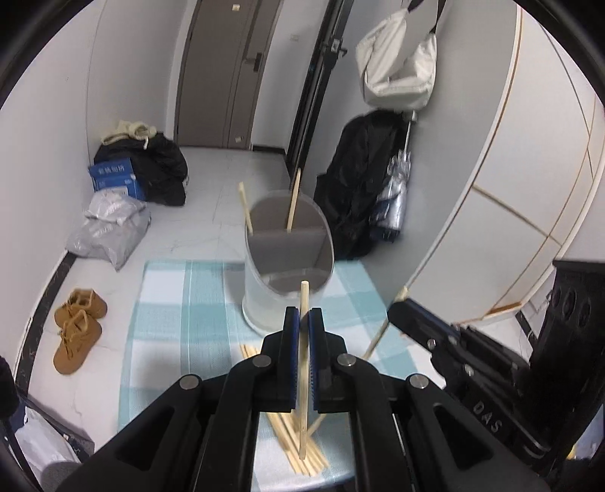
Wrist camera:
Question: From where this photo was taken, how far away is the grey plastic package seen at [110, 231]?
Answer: 78.0 cm

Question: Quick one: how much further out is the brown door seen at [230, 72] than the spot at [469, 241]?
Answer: 118.9 cm

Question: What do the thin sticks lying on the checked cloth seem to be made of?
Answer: Wood or bamboo

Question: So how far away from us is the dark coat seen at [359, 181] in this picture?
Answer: 52.1 cm

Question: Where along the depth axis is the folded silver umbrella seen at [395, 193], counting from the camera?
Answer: 48.7 cm

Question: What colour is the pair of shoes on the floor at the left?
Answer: Brown

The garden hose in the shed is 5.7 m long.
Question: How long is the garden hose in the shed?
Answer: The garden hose in the shed is 5.7 m long.

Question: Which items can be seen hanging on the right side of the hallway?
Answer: White bag, black bag, silver umbrella

